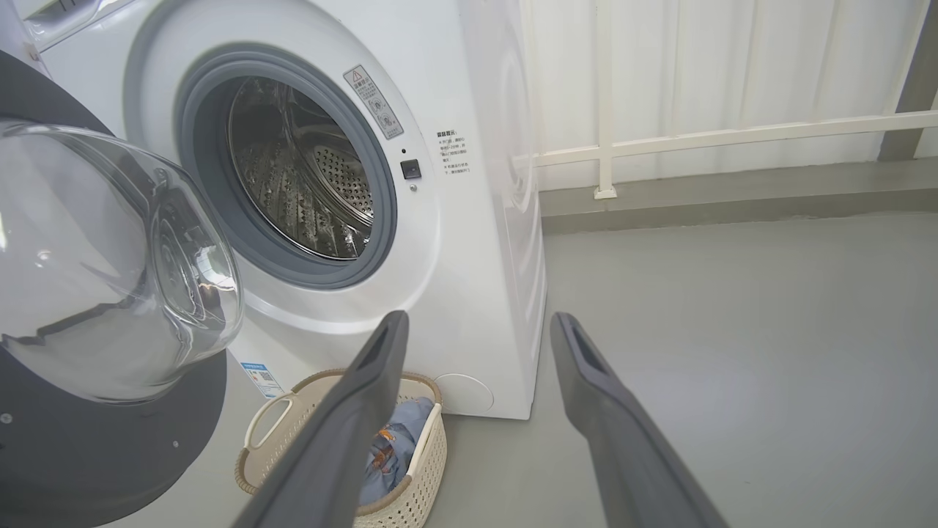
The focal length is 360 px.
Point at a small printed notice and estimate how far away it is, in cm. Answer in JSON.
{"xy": [451, 141], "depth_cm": 36.5}
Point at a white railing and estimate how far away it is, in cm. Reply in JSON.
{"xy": [760, 133], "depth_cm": 96.7}
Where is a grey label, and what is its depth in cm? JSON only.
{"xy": [356, 75], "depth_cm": 37.0}
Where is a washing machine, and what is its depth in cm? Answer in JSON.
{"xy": [294, 67], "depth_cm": 38.0}
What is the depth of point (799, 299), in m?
0.692
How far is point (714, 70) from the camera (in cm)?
94.0
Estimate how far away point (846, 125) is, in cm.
89.3
